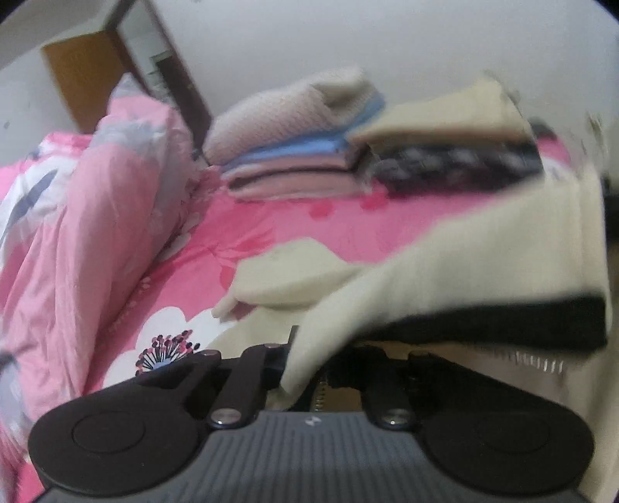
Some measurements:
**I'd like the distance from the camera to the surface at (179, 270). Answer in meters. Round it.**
Estimated at 0.48 meters.

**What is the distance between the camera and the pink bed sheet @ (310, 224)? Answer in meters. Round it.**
It's 0.43 meters away.

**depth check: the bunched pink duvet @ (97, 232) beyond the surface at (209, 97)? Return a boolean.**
false

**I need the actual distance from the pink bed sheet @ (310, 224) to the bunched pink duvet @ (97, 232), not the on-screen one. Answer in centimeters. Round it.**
33 centimeters

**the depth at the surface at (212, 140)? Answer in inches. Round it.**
The depth is 19 inches.

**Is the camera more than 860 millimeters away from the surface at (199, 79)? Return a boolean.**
true

